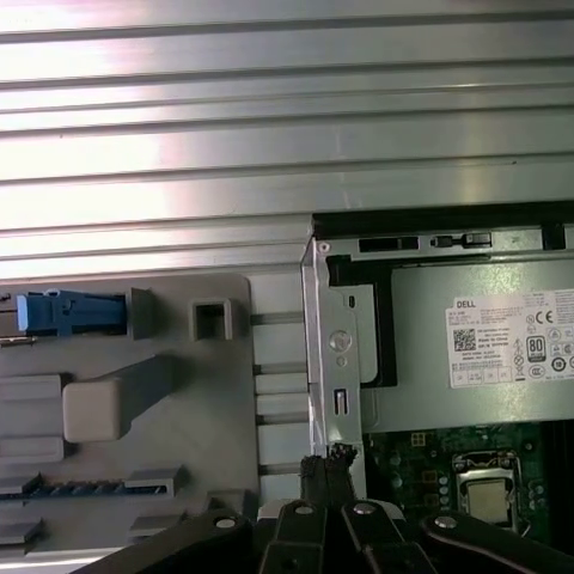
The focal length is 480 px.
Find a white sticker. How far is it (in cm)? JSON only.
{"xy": [544, 335], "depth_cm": 22.3}
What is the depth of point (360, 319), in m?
0.209
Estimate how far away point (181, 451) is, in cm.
36.7
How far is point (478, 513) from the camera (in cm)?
35.4
